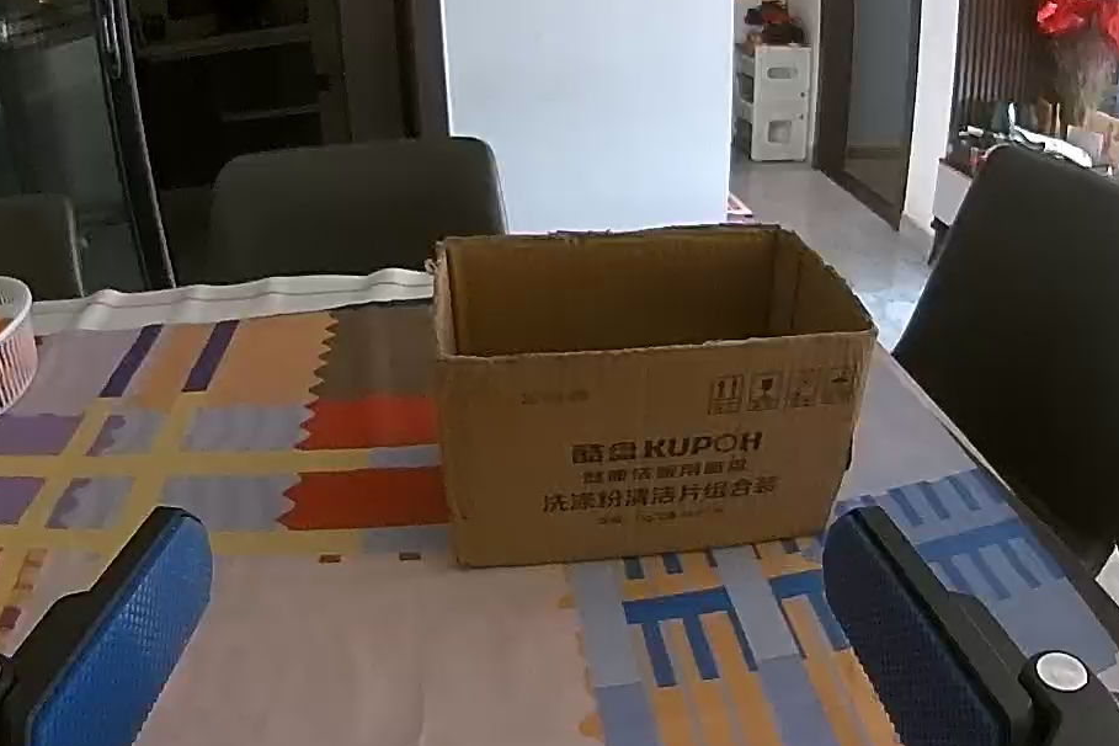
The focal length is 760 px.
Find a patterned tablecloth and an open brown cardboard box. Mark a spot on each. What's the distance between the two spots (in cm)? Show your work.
Patterned tablecloth: pixel (401, 670), depth ≈ 36.2 cm
Open brown cardboard box: pixel (649, 424), depth ≈ 37.8 cm
Difference across the image ≈ 18.3 cm
Depth difference = 37.8 − 36.2 = 1.6 cm
Straight-line distance = √(difference across the image² + depth difference²) = √(18.3² + 1.6²) = 18.4 cm
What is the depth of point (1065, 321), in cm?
69.4
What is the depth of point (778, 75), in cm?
349.6
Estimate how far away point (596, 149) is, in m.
1.563
